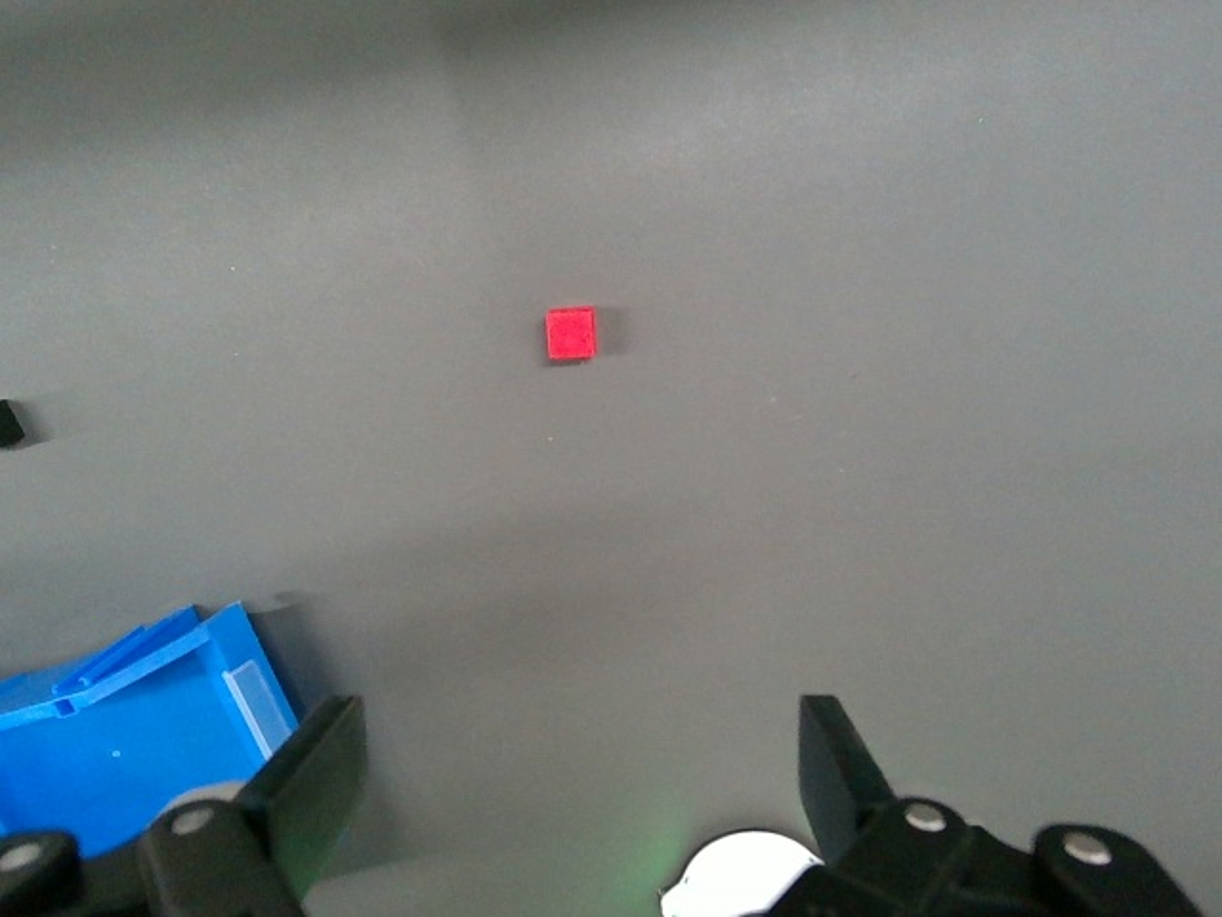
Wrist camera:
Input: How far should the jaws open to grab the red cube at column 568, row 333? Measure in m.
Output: roughly 0.042 metres
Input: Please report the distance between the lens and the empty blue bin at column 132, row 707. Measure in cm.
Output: roughly 70.3 centimetres
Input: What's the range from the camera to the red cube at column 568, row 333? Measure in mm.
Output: roughly 578 millimetres
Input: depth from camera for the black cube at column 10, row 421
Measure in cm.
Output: roughly 63.5 centimetres
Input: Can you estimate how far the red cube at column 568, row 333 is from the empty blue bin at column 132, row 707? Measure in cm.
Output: roughly 55.8 centimetres
